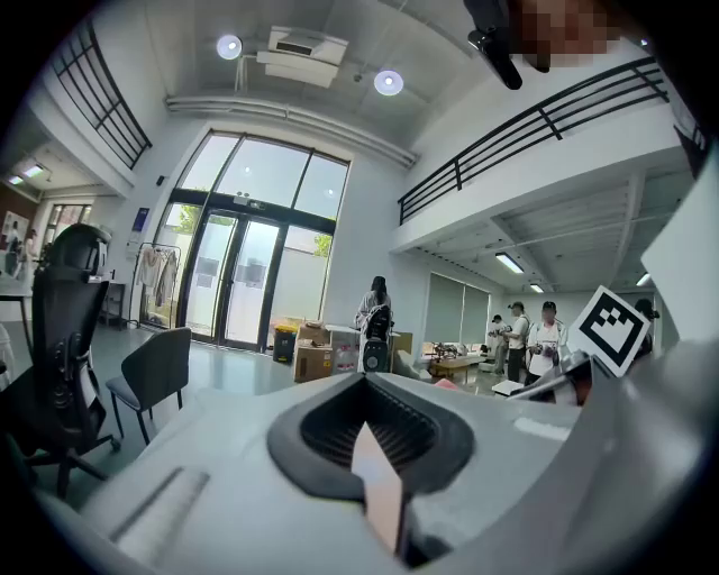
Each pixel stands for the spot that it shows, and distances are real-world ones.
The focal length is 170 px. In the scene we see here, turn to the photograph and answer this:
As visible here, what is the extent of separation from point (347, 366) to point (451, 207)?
106.07 inches

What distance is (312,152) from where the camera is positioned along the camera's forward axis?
3.11m

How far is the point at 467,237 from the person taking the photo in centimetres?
262.2

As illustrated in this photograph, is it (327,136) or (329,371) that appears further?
(327,136)

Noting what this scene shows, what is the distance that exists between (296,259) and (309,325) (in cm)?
125.3

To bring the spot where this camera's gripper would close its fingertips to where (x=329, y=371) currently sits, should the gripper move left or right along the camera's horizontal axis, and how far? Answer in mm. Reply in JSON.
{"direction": "left", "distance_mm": 433}

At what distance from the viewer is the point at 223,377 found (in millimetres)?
1541

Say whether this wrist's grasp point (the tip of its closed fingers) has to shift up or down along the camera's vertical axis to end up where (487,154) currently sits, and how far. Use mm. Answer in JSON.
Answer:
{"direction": "up", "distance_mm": 2000}

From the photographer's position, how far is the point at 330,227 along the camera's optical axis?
10.480ft

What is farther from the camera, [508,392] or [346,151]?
[346,151]

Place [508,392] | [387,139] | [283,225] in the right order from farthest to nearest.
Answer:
[387,139]
[283,225]
[508,392]

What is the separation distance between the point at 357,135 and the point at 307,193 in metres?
1.71

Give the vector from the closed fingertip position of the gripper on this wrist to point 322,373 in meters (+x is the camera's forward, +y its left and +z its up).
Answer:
(1.953, 0.516, -1.026)

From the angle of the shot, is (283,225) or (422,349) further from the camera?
(422,349)

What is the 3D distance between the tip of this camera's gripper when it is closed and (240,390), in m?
2.13

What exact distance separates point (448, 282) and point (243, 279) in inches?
178.31

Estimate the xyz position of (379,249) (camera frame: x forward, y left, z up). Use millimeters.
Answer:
(3325, -341, 815)

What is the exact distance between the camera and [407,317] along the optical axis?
3.48m

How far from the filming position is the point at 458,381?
3068mm

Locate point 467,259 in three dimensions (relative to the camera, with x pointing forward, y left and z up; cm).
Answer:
(362.5, -250.3, 72.9)

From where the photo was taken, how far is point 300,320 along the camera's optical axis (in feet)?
9.54

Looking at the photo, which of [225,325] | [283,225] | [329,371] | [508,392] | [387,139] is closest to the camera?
[508,392]

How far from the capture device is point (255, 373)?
6.216 ft

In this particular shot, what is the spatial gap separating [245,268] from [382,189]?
322.4 cm

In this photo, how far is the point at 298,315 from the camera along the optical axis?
290.4 cm

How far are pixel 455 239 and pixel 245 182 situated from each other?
416.5cm

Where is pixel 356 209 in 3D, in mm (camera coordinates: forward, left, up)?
(3198, 106, 1622)
